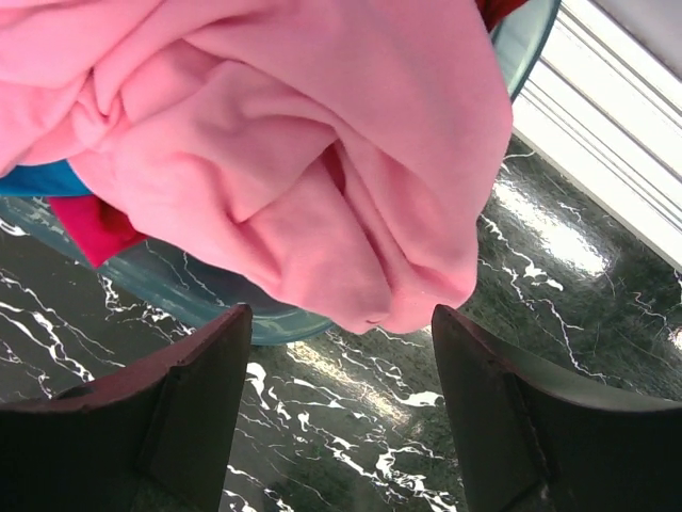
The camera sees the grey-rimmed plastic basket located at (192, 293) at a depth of 220 mm.
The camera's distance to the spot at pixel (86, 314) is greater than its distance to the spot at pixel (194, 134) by 197 mm.
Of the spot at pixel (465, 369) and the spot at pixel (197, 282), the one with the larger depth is the spot at pixel (197, 282).
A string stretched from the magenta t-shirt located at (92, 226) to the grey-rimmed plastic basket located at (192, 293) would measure 59 mm.
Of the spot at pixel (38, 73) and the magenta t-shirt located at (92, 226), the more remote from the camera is the magenta t-shirt located at (92, 226).
